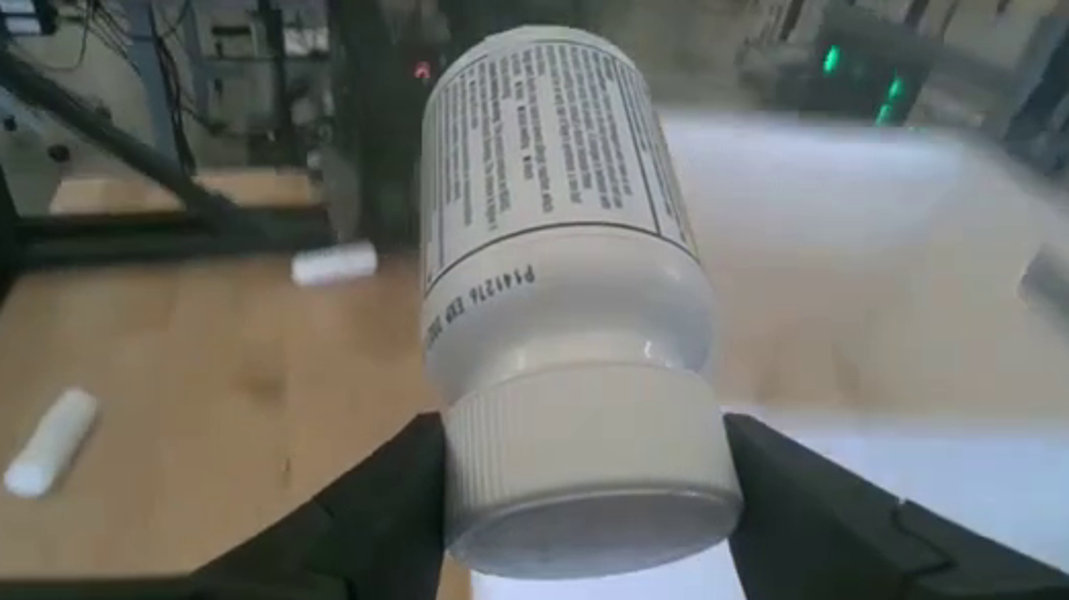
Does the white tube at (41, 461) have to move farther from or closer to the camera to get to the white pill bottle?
closer

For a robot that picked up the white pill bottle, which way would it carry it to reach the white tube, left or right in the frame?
left

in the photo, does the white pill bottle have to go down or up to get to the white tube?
down

